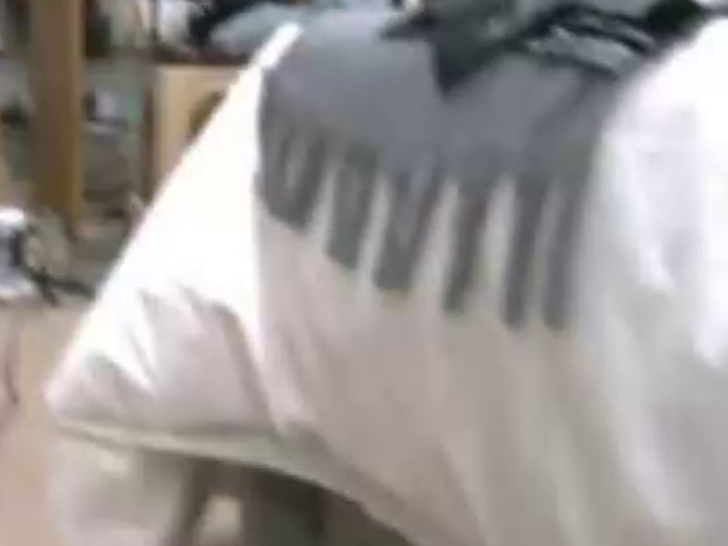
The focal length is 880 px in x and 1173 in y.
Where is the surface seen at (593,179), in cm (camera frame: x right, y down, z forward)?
(14.3, -4.4, 56.6)

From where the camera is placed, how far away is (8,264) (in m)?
2.108

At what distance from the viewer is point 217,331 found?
2.866ft

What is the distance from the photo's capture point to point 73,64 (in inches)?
110.43

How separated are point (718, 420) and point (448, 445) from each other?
22.0 centimetres

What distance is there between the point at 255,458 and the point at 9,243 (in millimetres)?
1453

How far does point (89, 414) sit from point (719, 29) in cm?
69.3

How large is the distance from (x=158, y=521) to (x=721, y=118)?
0.705 meters

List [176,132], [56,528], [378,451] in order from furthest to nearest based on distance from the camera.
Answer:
[176,132] → [56,528] → [378,451]

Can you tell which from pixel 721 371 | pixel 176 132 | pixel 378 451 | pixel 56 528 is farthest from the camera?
pixel 176 132

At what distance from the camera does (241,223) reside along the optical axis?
883 millimetres

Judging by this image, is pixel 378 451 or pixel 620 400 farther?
pixel 378 451

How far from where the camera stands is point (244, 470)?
1.023 m

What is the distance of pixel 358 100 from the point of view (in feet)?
2.536

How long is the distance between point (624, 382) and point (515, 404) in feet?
0.291

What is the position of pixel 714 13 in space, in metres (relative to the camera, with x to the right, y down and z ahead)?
(0.215, -0.121, 0.561)

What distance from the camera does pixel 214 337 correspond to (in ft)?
2.871

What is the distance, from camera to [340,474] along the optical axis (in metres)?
0.828

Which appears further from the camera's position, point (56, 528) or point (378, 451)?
point (56, 528)

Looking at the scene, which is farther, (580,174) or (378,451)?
(378,451)

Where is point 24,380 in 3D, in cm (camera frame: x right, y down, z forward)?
(-66.5, 15.7, 168.4)

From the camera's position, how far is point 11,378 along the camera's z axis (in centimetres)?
167.9

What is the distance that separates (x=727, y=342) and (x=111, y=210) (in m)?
2.693
